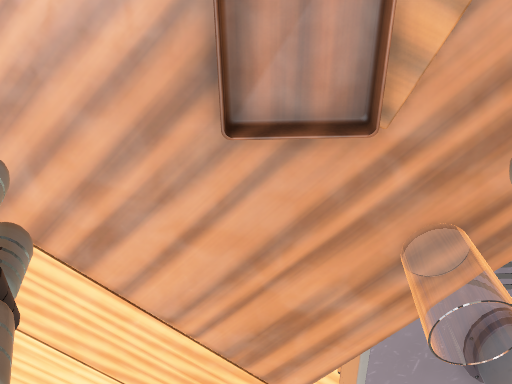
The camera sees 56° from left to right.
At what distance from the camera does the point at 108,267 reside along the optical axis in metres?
0.481

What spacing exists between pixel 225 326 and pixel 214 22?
332 millimetres

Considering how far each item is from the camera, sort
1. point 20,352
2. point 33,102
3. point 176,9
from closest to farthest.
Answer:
1. point 176,9
2. point 33,102
3. point 20,352

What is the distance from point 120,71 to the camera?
0.373 metres

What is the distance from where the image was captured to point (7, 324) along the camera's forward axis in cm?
17.7

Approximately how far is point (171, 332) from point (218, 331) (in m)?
0.689

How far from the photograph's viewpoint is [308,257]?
1.565ft

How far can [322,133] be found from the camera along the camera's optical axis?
0.372 meters

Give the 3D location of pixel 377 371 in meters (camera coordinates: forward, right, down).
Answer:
(0.827, 0.207, 0.306)

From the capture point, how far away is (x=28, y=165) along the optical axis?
0.417 meters

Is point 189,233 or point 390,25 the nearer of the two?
point 390,25

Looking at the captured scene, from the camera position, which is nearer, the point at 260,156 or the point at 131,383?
the point at 260,156

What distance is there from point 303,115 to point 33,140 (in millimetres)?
225

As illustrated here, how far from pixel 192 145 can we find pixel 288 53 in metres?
0.112

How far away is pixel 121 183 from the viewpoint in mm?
428

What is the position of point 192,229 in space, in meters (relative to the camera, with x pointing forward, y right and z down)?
(0.456, -0.060, 0.035)

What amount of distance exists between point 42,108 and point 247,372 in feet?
3.416

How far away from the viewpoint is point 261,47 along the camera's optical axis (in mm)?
355

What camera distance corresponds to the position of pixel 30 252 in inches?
8.64

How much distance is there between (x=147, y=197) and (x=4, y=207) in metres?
0.131

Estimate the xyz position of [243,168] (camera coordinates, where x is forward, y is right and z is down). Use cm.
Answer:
(42.1, -1.1, -2.0)

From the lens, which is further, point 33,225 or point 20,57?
point 33,225

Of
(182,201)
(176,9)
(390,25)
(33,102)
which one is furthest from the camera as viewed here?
(182,201)
